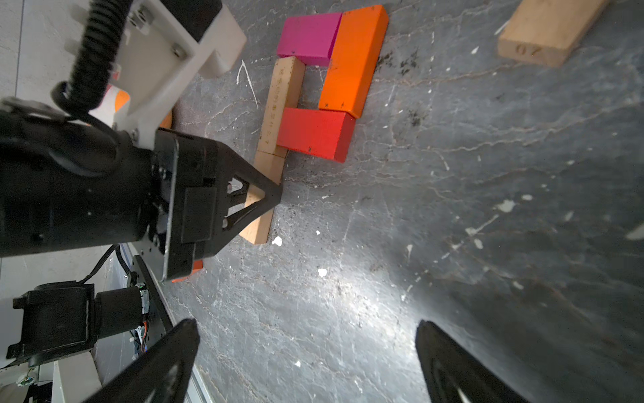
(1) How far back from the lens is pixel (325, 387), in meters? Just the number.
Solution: 0.159
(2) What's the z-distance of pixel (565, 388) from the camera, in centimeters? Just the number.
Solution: 9.0
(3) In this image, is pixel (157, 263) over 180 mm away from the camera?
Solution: no
